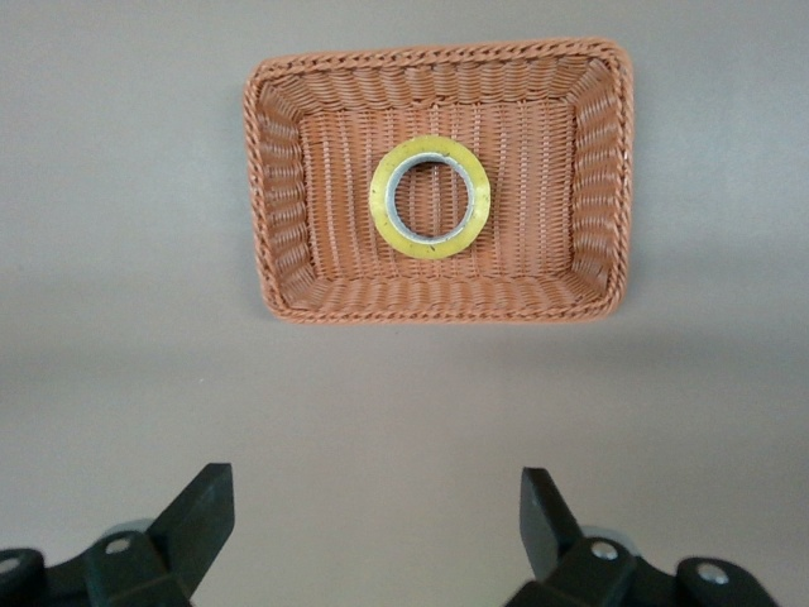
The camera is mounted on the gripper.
the basket real width: 0.244m
the basket span: 0.344m
